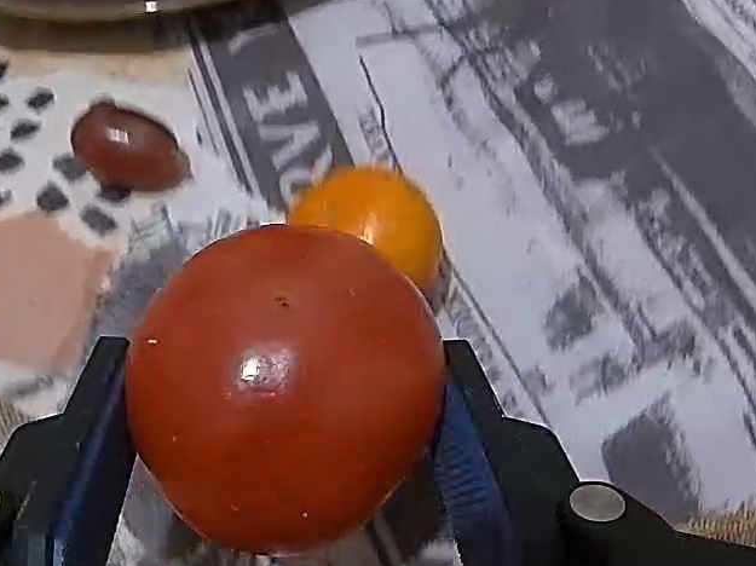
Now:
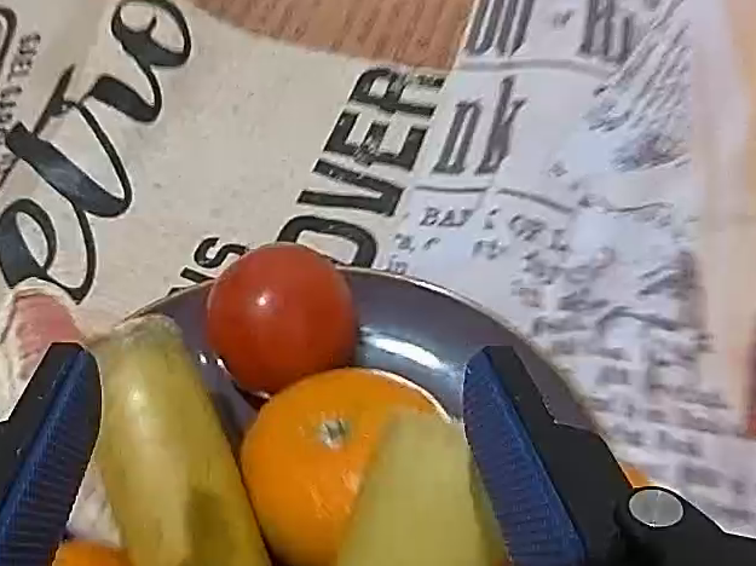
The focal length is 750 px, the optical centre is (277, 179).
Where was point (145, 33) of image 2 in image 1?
out of view
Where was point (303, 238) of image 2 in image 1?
out of view
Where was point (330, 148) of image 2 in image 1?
out of view
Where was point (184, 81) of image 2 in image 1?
out of view
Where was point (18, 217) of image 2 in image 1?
out of view
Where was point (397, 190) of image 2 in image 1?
out of view
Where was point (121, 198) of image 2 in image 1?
out of view
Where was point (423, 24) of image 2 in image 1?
out of view
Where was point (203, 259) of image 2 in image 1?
out of view
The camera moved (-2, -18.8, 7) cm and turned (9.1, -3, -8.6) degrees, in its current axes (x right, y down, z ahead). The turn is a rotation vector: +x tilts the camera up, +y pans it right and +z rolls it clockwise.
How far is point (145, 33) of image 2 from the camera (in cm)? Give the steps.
Same point in image 1: out of view, so can't triangulate
Depth by eye: about 37.5 cm
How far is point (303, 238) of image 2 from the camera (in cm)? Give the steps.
Same point in image 1: out of view, so can't triangulate
Depth by eye: about 30.1 cm
